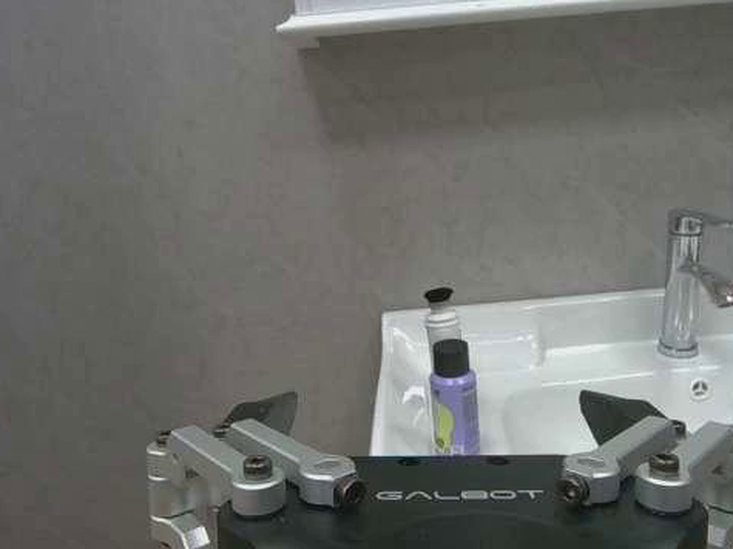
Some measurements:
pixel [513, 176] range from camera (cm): 80.9
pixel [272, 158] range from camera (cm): 82.5
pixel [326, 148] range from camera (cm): 81.6
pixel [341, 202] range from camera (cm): 83.3
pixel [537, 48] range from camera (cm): 76.5
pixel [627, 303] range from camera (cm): 81.8
